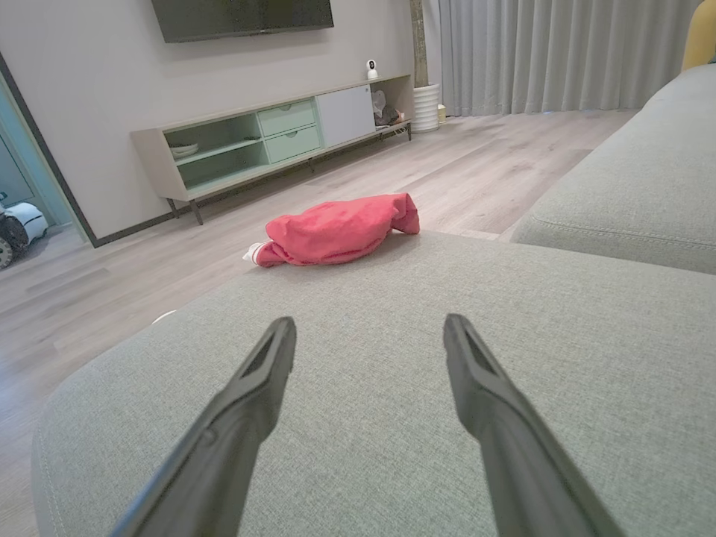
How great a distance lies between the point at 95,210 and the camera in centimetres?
198.4

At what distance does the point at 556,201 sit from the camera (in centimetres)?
58.5

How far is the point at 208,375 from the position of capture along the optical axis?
30.5 cm

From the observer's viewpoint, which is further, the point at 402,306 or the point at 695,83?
the point at 695,83

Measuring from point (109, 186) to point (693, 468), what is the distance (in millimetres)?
2429

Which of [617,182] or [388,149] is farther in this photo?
[388,149]

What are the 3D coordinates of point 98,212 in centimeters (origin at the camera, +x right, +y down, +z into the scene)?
(-138.8, -29.6, 199.0)

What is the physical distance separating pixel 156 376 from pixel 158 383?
0.013 meters

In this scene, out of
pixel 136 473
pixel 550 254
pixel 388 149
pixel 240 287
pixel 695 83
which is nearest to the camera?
pixel 136 473

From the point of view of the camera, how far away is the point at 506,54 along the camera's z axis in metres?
3.434

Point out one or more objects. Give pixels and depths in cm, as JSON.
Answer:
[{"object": "low sideboard", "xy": [275, 142], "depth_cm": 230.0}]

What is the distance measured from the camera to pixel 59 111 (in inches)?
70.09

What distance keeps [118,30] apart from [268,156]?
91.8 centimetres

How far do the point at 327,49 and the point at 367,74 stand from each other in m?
0.429

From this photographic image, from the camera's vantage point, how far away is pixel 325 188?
2.258 meters

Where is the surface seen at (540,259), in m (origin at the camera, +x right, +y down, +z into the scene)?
(0.190, -0.009, 0.380)

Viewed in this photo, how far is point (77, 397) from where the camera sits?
33.6cm

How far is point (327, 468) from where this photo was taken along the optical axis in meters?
0.204
